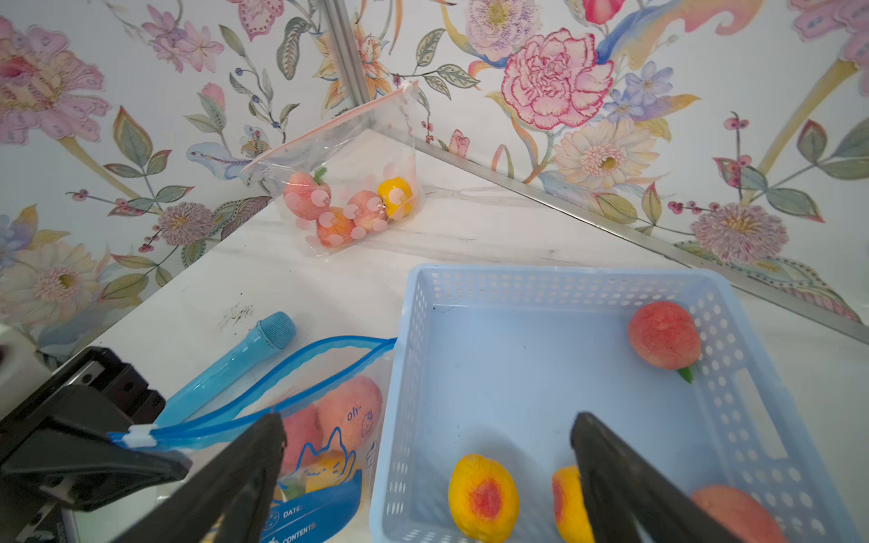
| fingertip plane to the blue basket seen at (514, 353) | 231 mm |
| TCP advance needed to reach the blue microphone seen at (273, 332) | 258 mm |
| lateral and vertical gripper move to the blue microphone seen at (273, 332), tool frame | 204 mm to the left, 173 mm down |
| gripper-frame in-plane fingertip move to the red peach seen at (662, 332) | 250 mm to the right, 120 mm down |
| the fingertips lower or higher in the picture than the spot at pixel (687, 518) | higher |
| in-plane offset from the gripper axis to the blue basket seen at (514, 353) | 110 mm to the right, 180 mm down |
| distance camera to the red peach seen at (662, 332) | 321 mm |
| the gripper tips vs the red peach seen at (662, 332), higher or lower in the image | lower |
